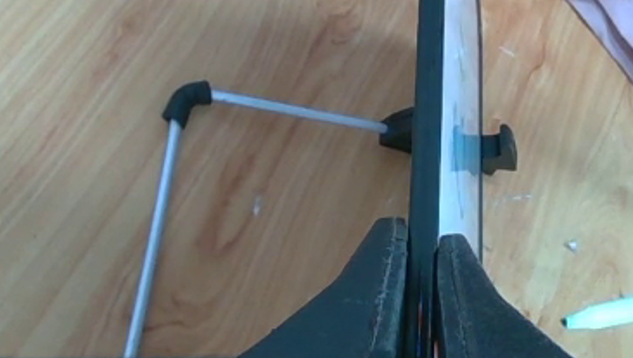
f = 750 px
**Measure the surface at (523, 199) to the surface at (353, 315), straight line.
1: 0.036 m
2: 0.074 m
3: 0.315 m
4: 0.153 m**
3

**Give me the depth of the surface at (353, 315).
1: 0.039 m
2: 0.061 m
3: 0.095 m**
3

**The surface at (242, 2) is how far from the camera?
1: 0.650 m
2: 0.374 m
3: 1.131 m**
2

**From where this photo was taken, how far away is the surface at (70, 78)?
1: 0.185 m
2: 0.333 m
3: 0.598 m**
2

